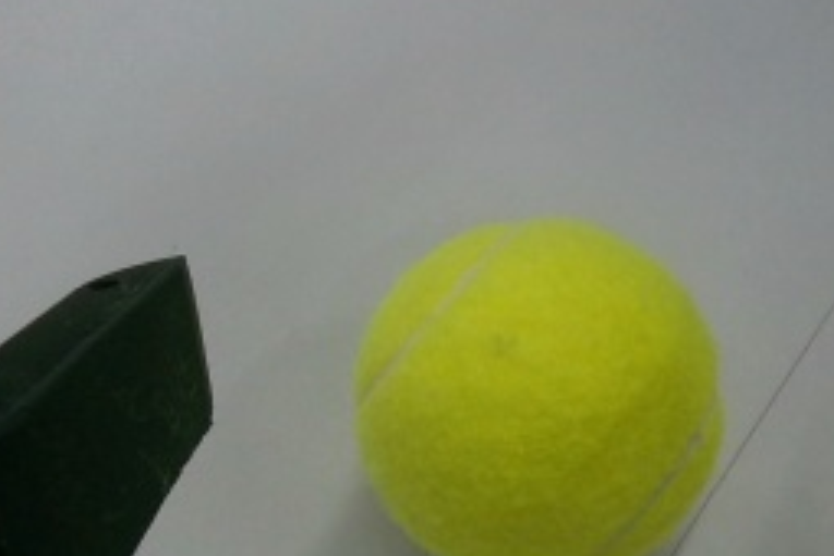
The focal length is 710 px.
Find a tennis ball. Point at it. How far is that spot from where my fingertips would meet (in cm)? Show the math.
Where the fingertips would meet: at (521, 319), depth ≈ 10.8 cm
Tennis ball: at (541, 403), depth ≈ 10.0 cm
Forward = object depth − fingertip depth = 10.0 − 10.8 = -0.8 cm
Right of the fingertips ≈ 0.2 cm
Down from the fingertips ≈ 1.2 cm
Total distance = √(forward² + right² + down²) = √((-0.8)² + 0.2² + 1.2²) = 1.5 cm
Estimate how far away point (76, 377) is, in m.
0.068
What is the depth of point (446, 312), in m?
0.107
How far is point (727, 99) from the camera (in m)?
0.216
